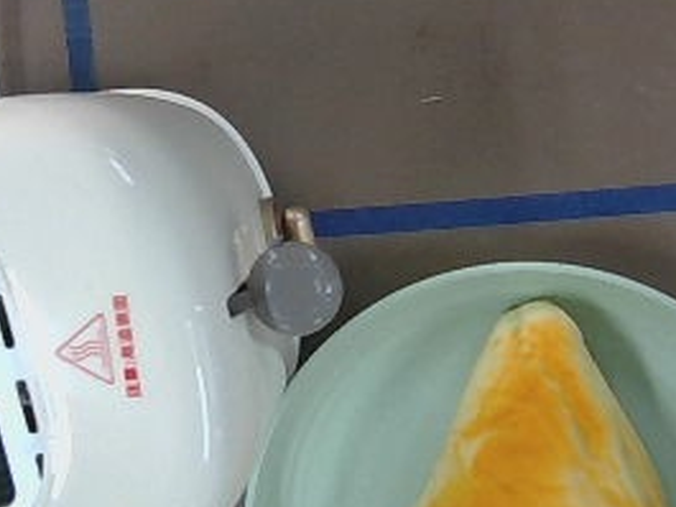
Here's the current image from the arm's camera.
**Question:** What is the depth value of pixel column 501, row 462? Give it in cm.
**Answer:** 39.6 cm

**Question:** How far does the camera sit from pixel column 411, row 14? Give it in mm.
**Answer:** 426 mm

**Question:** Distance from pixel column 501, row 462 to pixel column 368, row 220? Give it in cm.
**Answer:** 9.9 cm

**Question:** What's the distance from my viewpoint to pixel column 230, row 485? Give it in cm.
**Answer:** 29.2 cm

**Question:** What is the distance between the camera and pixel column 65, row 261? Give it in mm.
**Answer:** 276 mm

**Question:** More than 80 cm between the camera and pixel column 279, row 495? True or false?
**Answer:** False

